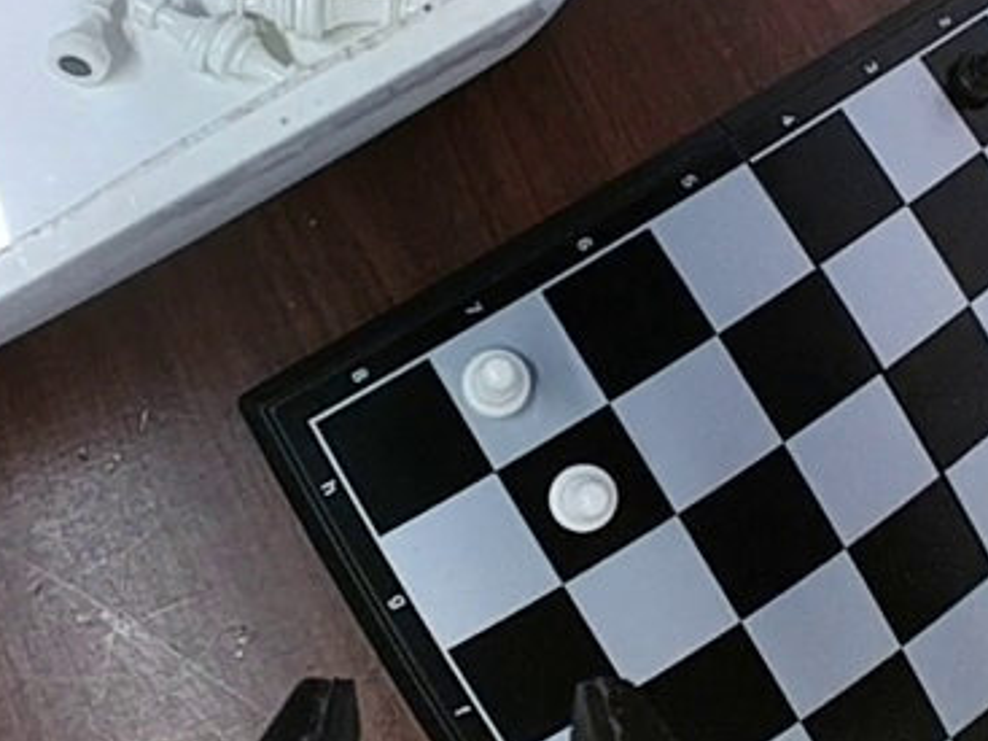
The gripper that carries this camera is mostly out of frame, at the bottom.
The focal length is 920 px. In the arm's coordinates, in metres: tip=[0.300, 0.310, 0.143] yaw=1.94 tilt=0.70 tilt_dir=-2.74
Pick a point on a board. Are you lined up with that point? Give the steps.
Board: pixel (911, 575)
Spot straight below the gripper: (477, 610)
Gap right in the picture ≈ 0.110 m
Gap up in the picture ≈ 0.000 m
Picture right, in the arm's axes = (cos(yaw), sin(yaw)) = (cos(1.94), sin(1.94)) = (-0.361, 0.933)
Picture up, in the arm's axes = (-sin(yaw), cos(yaw)) = (-0.933, -0.361)
Move = gap right * picture right + gap up * picture up = 0.110 * (-0.361, 0.933) + 0.000 * (-0.933, -0.361) = (-0.040, 0.103) m
Goal = tip + move = (0.300, 0.310) + (-0.040, 0.103) = (0.260, 0.413) m
Distance to move = sqrt((-0.040)^2 + 0.103^2) = 0.110 m
Lined up (within 0.02 m)? 0.110 >= 0.02, so no
